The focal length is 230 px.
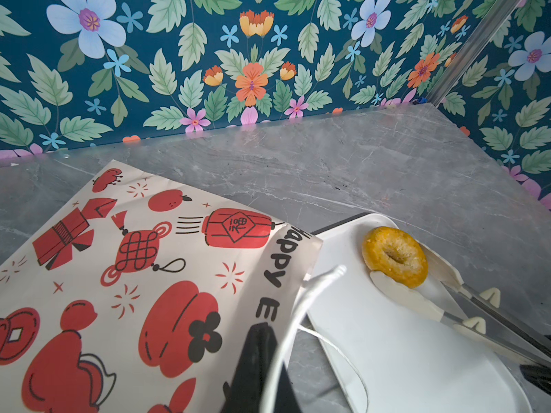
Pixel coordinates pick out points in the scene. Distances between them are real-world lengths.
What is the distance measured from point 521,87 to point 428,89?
19.7 cm

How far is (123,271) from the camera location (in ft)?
0.606

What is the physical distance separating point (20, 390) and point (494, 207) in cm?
74.2

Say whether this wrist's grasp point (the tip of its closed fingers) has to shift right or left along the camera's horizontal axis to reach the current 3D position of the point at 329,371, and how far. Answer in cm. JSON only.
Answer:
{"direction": "right", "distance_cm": 7.4}

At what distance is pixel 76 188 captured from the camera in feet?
1.183

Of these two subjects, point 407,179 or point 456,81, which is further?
point 456,81

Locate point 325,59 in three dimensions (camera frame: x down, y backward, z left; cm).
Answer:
(-29.8, -50.8, -10.7)

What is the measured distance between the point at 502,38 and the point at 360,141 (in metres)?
0.425

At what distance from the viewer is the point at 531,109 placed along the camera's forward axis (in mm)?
579

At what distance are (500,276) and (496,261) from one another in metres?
0.028

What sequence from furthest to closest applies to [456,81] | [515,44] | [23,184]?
[456,81], [515,44], [23,184]

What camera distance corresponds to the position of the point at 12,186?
0.343 m

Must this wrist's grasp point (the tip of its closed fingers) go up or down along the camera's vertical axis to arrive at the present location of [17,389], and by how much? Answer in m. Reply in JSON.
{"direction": "down", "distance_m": 0.065}

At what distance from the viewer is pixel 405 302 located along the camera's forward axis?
326 millimetres

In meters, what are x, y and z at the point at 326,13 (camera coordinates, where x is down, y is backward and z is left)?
(-0.335, -0.439, -0.093)

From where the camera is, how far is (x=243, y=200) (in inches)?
16.02

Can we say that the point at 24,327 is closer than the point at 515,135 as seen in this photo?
Yes

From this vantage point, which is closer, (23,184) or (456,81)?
(23,184)

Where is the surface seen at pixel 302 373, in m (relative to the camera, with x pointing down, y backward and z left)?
(0.194, -0.284, -0.032)

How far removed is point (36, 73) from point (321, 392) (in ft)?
1.879

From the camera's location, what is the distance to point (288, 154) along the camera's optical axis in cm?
49.2

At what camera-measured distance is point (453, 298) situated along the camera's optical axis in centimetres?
37.7

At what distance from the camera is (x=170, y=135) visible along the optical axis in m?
0.472

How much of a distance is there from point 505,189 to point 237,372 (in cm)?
72.0

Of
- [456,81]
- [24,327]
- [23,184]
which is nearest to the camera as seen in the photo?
[24,327]

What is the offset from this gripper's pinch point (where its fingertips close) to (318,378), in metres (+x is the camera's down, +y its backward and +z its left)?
(0.147, -0.192, -0.059)

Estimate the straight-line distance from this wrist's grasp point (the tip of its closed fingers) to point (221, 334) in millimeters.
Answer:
67
